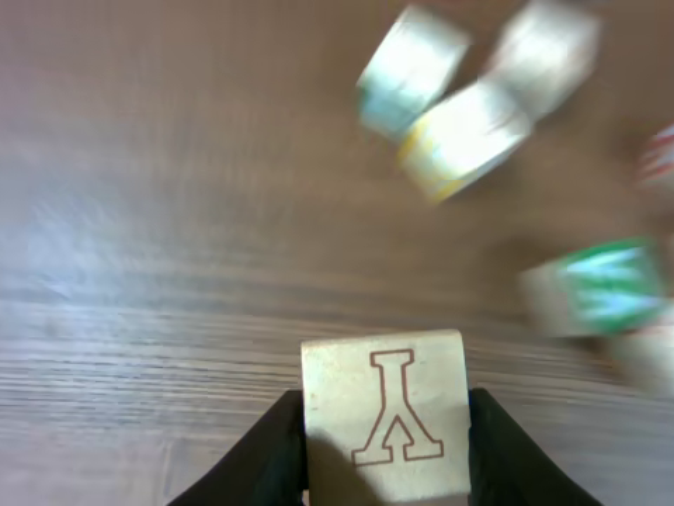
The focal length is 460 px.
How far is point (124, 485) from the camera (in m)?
0.165
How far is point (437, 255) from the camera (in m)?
0.201
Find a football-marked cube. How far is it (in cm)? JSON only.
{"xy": [594, 294], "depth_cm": 17.3}
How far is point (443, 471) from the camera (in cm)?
8.2
